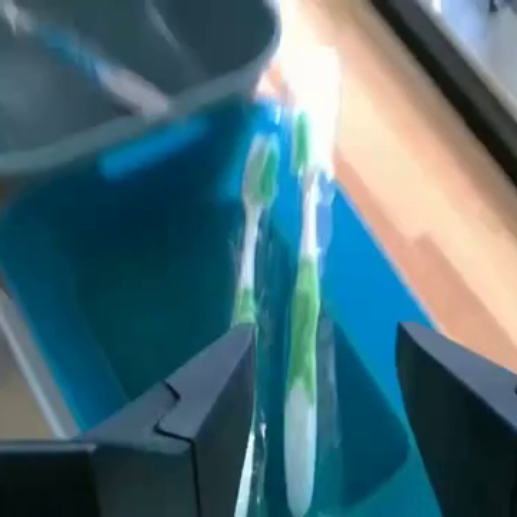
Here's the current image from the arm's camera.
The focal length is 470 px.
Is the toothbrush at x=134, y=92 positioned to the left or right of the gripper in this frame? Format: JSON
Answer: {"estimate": "left"}
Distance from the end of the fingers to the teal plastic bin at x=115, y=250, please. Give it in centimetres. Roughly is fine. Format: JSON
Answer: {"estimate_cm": 16}
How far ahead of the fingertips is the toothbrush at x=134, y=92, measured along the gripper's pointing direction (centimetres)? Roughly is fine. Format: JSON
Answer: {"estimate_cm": 17}
